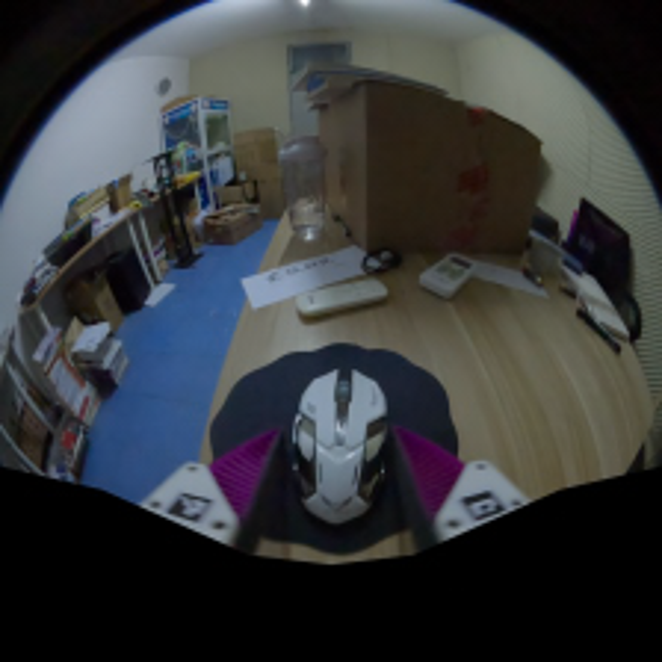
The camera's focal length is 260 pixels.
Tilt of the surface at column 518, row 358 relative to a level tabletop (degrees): 0 degrees
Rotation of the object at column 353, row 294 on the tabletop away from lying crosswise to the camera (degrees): 18 degrees
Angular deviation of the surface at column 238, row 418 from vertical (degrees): 89 degrees
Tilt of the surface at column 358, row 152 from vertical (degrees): 1 degree
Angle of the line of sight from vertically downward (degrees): 47 degrees
